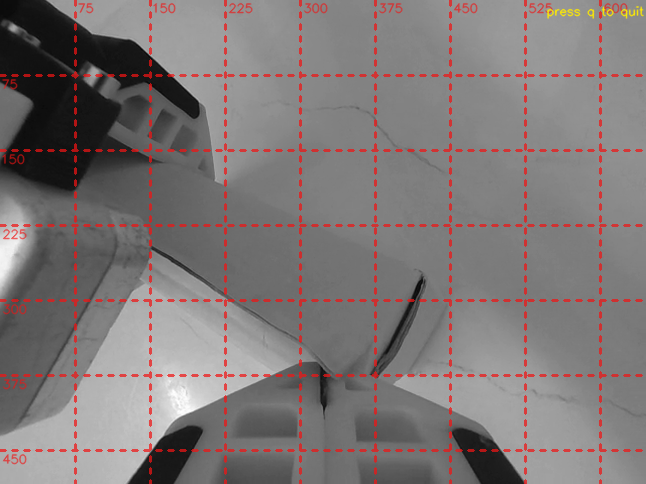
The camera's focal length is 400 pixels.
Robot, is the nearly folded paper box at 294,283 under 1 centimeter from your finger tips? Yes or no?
no
